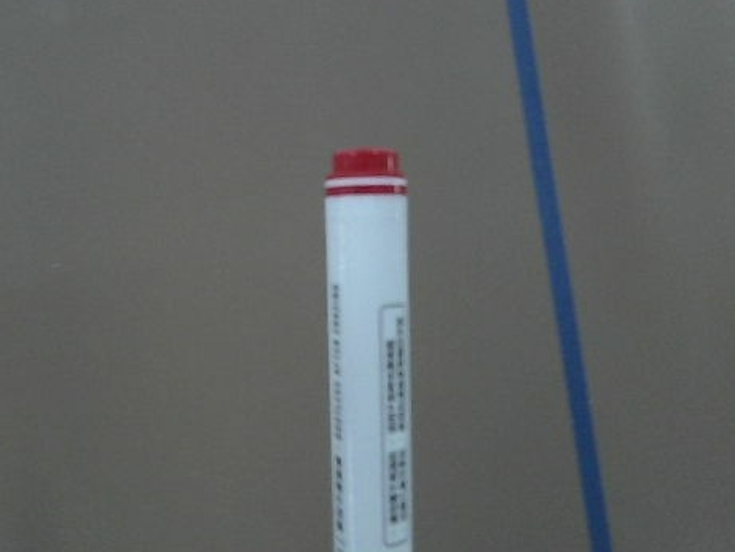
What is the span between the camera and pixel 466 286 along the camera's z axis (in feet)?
1.262

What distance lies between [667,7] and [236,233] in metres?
0.254

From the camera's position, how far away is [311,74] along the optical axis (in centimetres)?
38.7

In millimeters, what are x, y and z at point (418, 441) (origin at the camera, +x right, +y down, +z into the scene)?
(26, 84, 384)

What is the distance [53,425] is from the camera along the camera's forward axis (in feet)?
1.233

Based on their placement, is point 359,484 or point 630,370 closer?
point 359,484

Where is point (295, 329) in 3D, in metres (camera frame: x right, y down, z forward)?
(-0.037, 0.028, 0.383)

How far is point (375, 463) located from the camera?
13.0 centimetres

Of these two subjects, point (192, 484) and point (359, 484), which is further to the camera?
point (192, 484)

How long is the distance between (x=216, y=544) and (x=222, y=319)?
0.374 ft

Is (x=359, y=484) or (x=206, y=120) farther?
(x=206, y=120)

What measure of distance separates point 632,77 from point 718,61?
0.045m

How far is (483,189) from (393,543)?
0.278m

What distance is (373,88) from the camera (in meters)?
0.388

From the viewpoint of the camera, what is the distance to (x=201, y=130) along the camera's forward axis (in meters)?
0.384

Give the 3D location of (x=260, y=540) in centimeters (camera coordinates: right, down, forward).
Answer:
(-5.5, 13.4, 37.9)

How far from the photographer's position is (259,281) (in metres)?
0.383

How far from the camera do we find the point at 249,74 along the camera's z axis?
0.386 m

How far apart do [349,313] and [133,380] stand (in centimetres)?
28.1

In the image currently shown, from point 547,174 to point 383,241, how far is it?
11.07 inches

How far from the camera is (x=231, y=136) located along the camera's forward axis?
0.385m
